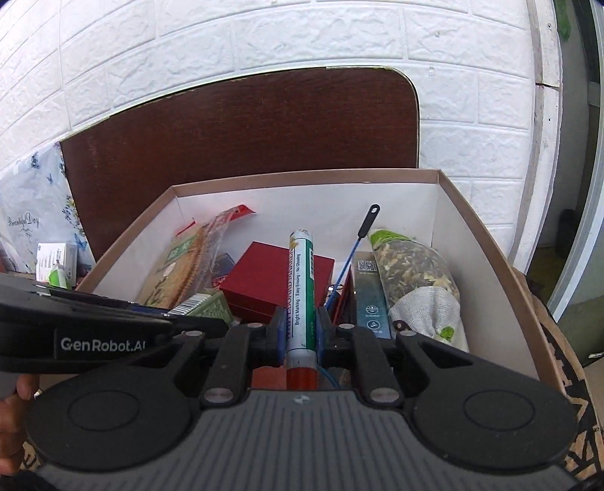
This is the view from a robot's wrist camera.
1. Which has the larger distance to the camera, the whiteboard marker at (301,283) or the spot at pixel (423,139)?
the spot at pixel (423,139)
2. depth from camera for the white brick wall at (264,34)
252 millimetres
3. Has the spot at pixel (275,41) got more than 100 millimetres of space between it and the camera? Return a boolean.
true
4. how far is the spot at pixel (114,167) from the whiteboard marker at (301,283) in real life
331 millimetres
